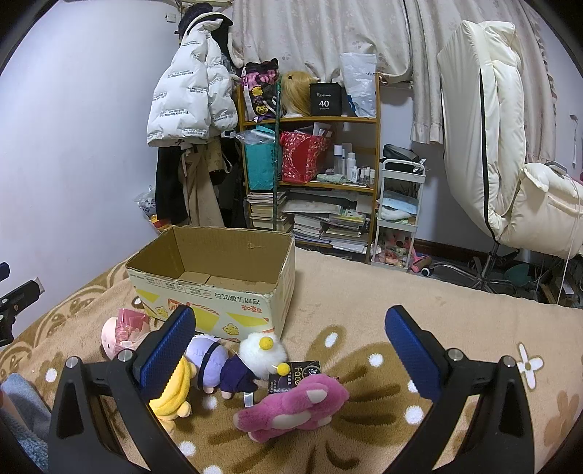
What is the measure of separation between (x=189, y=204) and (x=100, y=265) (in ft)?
2.250

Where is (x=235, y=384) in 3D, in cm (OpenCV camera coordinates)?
(-6.8, 17.3, 22.8)

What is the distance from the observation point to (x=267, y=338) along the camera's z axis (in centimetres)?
23.9

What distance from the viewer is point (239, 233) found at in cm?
38.1

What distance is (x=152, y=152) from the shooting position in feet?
3.733

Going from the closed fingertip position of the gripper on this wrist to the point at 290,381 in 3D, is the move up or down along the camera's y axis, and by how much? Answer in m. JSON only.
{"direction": "down", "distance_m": 0.130}

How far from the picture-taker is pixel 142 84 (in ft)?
2.984

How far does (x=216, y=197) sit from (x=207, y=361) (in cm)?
114.2

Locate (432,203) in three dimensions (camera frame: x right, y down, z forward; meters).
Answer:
(0.807, -0.218, 1.083)

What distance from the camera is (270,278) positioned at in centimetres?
41.0

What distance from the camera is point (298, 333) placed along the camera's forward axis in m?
0.323

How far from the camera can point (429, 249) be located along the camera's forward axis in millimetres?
1186

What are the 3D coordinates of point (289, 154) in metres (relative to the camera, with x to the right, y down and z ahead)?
(-0.006, -0.422, 1.033)

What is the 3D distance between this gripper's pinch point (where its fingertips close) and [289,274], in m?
0.199

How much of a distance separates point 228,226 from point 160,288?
44.01 inches

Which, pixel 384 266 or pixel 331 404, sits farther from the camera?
pixel 384 266

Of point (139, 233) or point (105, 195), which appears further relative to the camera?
point (139, 233)

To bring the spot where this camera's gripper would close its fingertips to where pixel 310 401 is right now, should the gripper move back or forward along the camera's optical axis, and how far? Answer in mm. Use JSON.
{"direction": "forward", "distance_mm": 40}

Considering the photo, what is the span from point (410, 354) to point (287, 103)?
1.155m

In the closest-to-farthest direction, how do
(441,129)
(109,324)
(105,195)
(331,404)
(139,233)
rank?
(331,404), (109,324), (441,129), (105,195), (139,233)

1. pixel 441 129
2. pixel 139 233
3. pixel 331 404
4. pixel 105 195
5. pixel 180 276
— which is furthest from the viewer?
pixel 139 233

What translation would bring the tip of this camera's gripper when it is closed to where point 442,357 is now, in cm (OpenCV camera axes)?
(5.4, 0.5, -7.0)

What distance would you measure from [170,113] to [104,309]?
2.719 feet

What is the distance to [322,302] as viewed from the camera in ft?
1.245

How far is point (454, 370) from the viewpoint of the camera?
0.052m

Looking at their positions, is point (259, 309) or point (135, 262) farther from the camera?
point (135, 262)

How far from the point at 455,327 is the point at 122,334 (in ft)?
1.667
